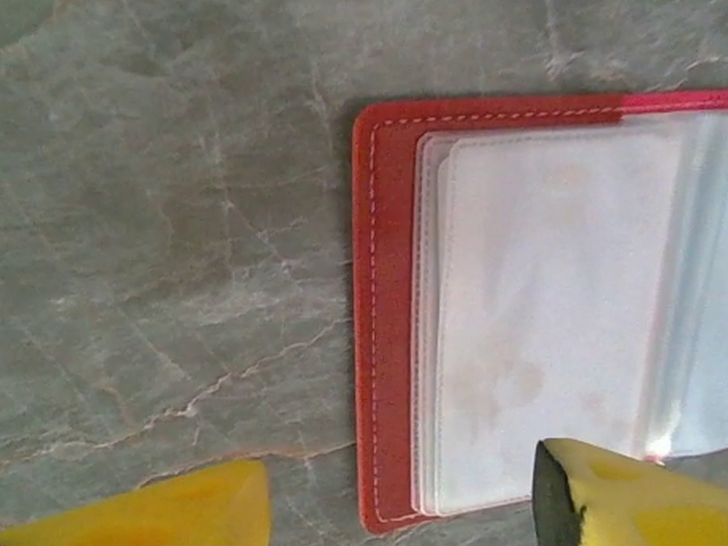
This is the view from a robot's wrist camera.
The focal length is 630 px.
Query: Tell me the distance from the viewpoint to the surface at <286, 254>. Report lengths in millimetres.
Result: Approximately 131 mm
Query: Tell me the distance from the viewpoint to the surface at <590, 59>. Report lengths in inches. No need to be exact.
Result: Approximately 5 in
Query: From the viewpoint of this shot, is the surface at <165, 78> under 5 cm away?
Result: No
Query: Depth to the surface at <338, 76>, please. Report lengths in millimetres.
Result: Approximately 119 mm
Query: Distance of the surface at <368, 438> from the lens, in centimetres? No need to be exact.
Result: Approximately 15 cm
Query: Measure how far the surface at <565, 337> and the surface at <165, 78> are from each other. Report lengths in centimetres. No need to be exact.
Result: Approximately 10 cm
